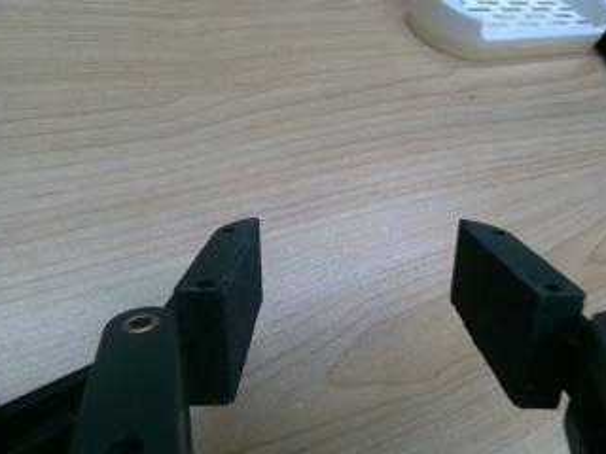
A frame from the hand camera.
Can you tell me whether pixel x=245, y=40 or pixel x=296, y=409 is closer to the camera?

Pixel x=296, y=409

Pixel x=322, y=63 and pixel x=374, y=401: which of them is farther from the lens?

Pixel x=322, y=63

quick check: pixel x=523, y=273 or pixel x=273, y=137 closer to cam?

Pixel x=523, y=273

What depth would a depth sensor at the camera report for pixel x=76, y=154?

15.2 cm

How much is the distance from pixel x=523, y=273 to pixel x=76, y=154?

15.0 cm

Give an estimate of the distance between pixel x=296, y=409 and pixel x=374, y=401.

2.4 cm

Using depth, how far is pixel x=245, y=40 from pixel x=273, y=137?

7.2 cm

